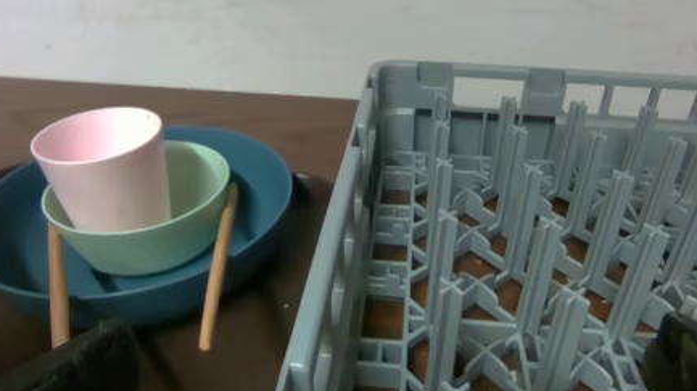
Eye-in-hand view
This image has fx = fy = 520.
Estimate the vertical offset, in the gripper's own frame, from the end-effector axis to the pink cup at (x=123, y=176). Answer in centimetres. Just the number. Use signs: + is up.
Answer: -5.9
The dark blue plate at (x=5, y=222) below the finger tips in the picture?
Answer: no
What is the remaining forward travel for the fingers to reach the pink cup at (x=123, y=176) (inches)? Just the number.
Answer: 8.1
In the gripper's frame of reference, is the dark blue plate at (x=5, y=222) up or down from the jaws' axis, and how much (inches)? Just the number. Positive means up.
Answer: -4.0
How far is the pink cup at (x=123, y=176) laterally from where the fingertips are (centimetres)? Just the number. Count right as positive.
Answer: -15.6
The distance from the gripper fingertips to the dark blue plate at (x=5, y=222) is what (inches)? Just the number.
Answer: 13.8
